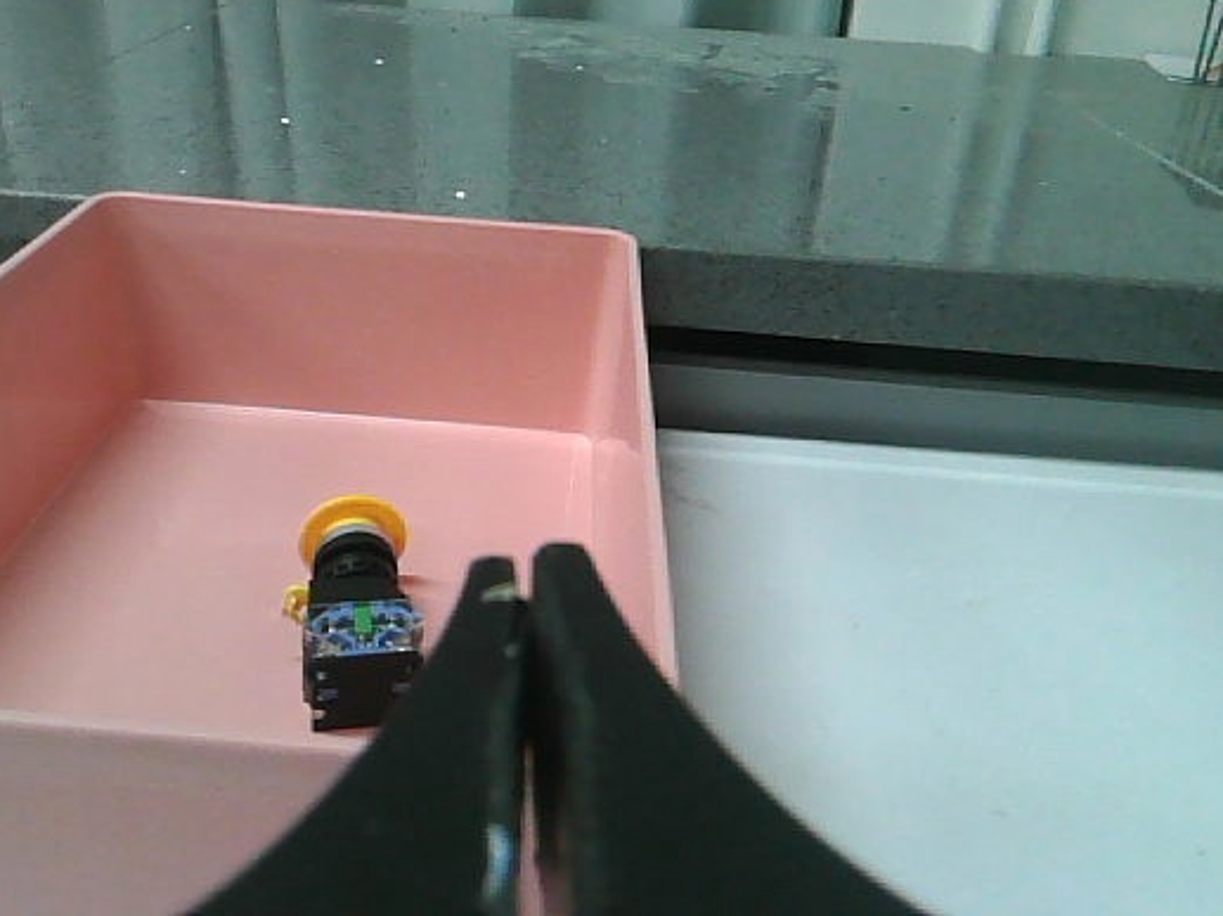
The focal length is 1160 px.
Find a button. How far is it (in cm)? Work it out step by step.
Position in the image: (360, 614)
Endpoints: (298, 622), (413, 602)
Span in the image = √((413 - 298)² + (622 - 602)²) = 117 px
True span ≈ 3.7 cm
Depth = focal length · true span / span in the image = 1160 · 3.7 / 117 = 36.7 cm
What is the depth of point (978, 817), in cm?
35.7
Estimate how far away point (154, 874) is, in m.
0.245
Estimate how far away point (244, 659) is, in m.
0.394
